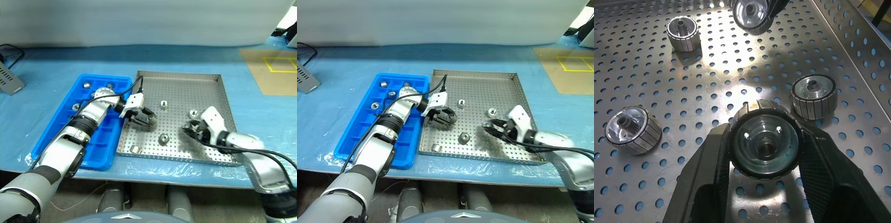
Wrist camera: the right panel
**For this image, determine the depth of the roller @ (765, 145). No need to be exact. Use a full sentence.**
The z-distance from the camera to the roller @ (765, 145) is 9 centimetres.

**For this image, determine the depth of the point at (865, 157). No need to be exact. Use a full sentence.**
The z-distance from the camera to the point at (865, 157) is 13 centimetres.

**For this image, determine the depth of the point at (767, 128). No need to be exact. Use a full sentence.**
The z-distance from the camera to the point at (767, 128) is 9 centimetres.

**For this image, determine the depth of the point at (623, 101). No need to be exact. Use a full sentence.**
The z-distance from the camera to the point at (623, 101) is 18 centimetres.

